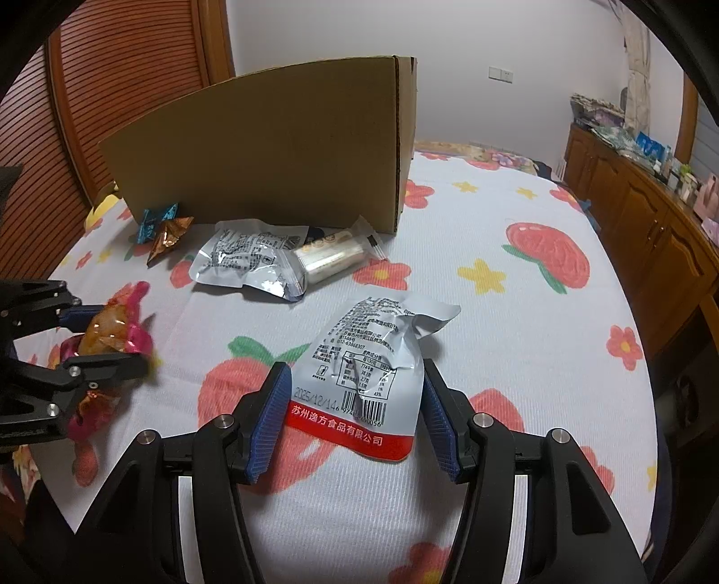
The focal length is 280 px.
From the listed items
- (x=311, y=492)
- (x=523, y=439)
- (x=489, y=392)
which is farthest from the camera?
(x=489, y=392)

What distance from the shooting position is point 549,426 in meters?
0.097

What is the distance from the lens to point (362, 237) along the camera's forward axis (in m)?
0.174

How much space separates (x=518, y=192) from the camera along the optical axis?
0.764 ft

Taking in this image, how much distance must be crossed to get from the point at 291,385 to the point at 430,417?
0.060 m

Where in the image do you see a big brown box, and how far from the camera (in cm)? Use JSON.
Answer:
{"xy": [279, 148], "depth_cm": 15.5}

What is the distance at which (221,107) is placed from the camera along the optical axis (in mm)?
133

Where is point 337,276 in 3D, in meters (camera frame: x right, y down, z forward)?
(-0.009, -0.014, 0.169)

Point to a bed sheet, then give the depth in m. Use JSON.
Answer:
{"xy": [516, 360], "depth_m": 0.123}

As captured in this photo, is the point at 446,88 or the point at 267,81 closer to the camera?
the point at 267,81

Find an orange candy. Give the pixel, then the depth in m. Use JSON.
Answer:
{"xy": [169, 238], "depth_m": 0.184}

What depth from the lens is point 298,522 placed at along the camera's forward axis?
8.4cm

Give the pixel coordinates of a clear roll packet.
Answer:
(335, 258)

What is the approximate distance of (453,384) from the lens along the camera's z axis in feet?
0.393

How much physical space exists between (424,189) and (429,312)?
6.45 inches

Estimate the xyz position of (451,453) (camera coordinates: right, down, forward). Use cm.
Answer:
(2.8, 4.4, 6.6)

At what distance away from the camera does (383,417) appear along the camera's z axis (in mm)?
99

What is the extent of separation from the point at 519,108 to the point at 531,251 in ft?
6.539

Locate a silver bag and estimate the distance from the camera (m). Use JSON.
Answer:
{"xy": [252, 261], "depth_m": 0.165}

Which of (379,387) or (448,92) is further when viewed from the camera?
(448,92)

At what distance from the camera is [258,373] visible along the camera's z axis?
0.130 metres

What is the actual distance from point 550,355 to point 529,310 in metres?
0.032
